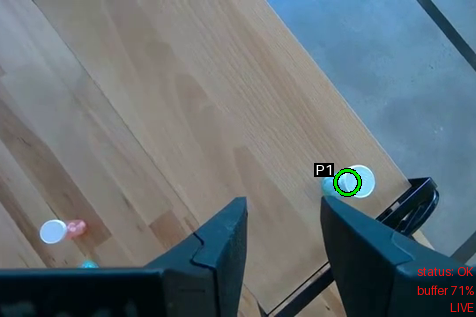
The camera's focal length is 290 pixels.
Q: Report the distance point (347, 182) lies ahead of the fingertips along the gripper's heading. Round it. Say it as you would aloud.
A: Eleven centimetres.
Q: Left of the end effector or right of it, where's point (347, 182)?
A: Right.
